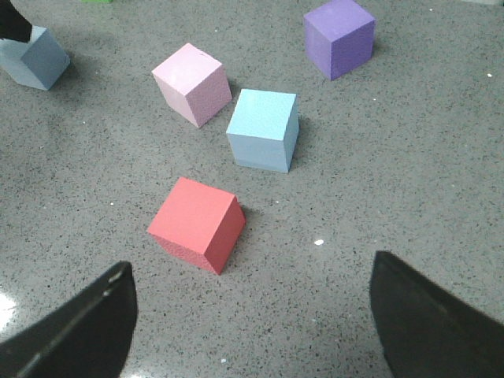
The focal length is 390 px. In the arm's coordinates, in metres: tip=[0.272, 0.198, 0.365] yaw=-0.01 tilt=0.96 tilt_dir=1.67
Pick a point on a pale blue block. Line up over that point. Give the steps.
Pale blue block: at (264, 128)
Spot straight below the gripper: below the image
Offset right in the image ~ -0.019 m
Offset up in the image ~ 0.218 m
Image right, in the arm's axes = (cos(yaw), sin(yaw)) = (cos(-0.01), sin(-0.01)) = (1.000, -0.010)
Image up, in the arm's axes = (-sin(yaw), cos(yaw)) = (0.010, 1.000)
Move = offset right * image right + offset up * image up = -0.019 * (1.000, -0.010) + 0.218 * (0.010, 1.000) = (-0.017, 0.218) m
Goal = tip + move = (0.272, 0.198) + (-0.017, 0.218) = (0.255, 0.416) m
Length of the move = sqrt((-0.017)**2 + 0.218**2) = 0.219 m
Lined up to begin with (within 0.02 m)? 0.219 >= 0.02, so no
